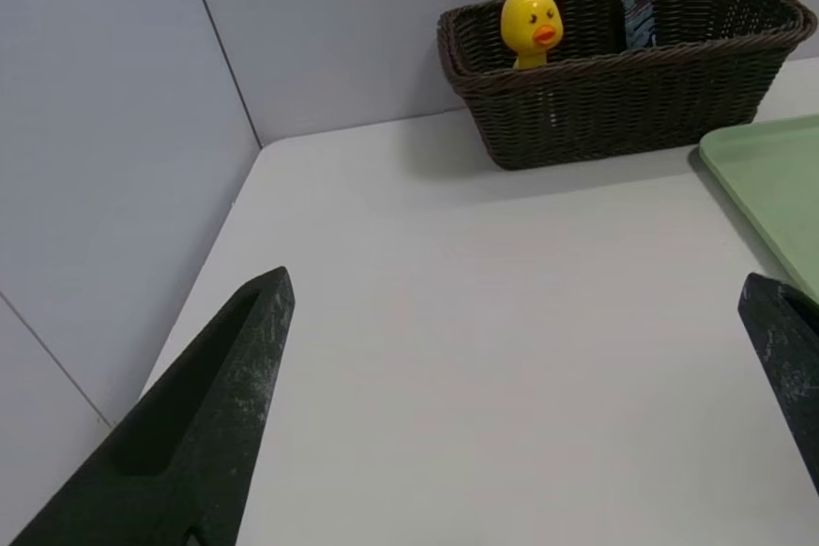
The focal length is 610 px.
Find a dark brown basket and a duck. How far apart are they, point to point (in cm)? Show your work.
Dark brown basket: pixel (613, 102), depth ≈ 49.2 cm
Duck: pixel (530, 20), depth ≈ 52.3 cm
Gap in the image plane ≈ 10.4 cm
Depth gap = 52.3 - 49.2 = 3.1 cm
Distance = √(gap in the image plane² + depth gap²) = √(10.4² + 3.1²) = 10.9 cm
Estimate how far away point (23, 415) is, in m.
0.323
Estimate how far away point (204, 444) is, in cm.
7.9
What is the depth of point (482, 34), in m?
0.607
